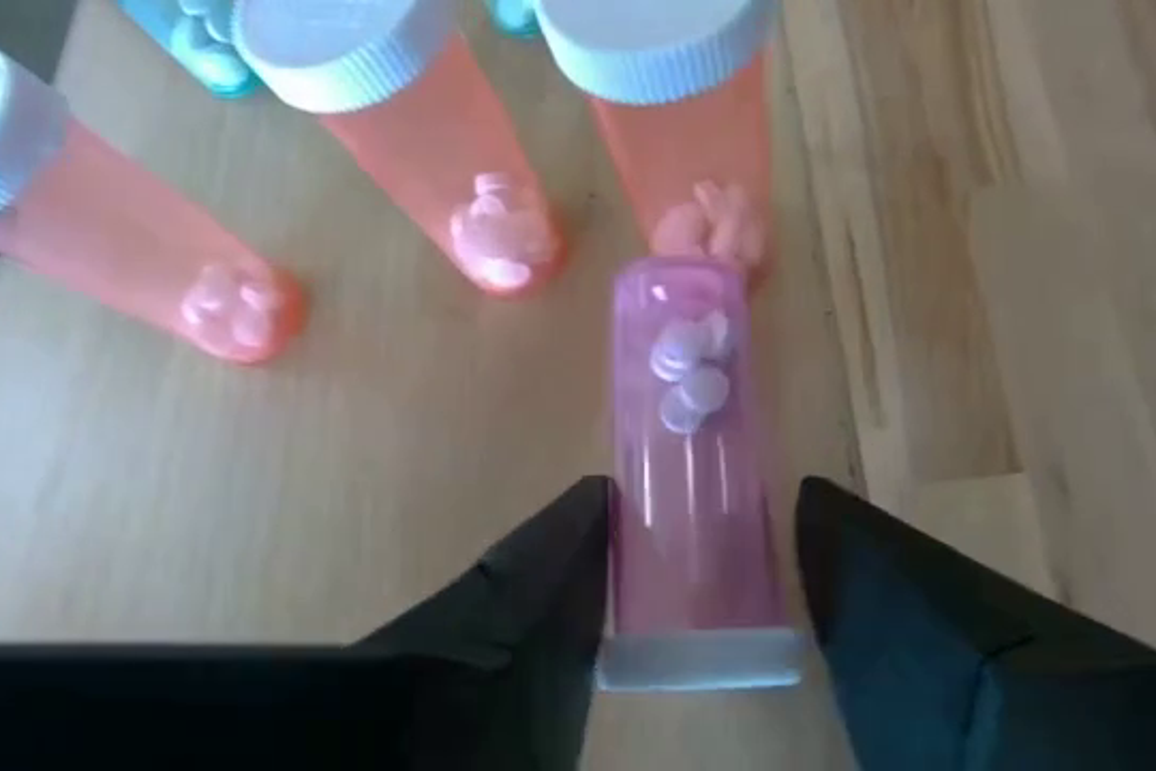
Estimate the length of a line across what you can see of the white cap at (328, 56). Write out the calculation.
Physical size ≈ 2.1 cm
Edges: (245, 56), (433, 56)
Size in pixels = 433 - 245 = 188 px
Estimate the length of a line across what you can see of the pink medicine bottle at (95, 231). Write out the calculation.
Physical size ≈ 2.2 cm
Edges: (58, 279), (145, 170)
Size in pixels = sqrt((145 - 58)^2 + (279 - 170)^2) = 139 px
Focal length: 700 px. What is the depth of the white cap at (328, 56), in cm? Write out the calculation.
Distance from the camera = focal length * physical size / size in pixels = 700 * 2.1 / 188 = 7.8 cm
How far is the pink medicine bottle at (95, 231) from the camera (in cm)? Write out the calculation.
Distance from the camera = focal length * physical size / size in pixels = 700 * 2.2 / 139 = 11.1 cm
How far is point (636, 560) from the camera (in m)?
0.089
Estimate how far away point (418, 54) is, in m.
0.083
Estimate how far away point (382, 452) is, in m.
0.125
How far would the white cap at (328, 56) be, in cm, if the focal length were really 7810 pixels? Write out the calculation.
Distance from the camera = focal length * physical size / size in pixels = 7810 * 2.1 / 188 = 87.2 cm
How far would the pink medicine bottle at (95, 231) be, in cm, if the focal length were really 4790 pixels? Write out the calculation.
Distance from the camera = focal length * physical size / size in pixels = 4790 * 2.2 / 139 = 75.8 cm
